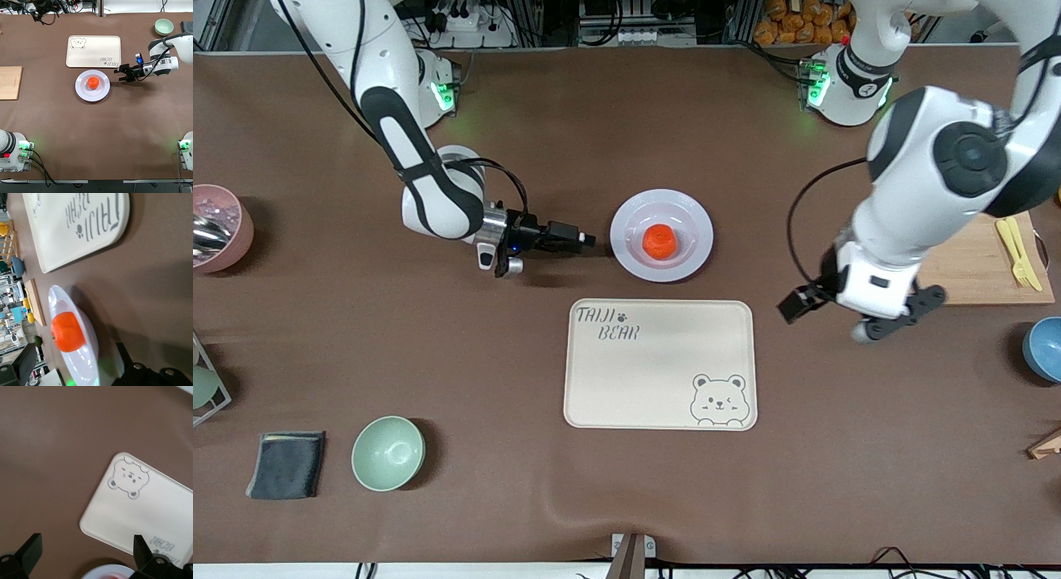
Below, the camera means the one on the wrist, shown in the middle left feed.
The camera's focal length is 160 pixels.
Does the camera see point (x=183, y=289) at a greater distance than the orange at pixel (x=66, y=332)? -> no
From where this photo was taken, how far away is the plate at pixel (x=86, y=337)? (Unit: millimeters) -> 205 mm
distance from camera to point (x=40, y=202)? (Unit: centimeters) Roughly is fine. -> 34 cm
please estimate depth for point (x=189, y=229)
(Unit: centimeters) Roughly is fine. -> 10 cm
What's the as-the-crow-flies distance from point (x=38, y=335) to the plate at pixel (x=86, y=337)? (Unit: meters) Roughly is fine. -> 1.15 m
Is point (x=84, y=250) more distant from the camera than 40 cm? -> no
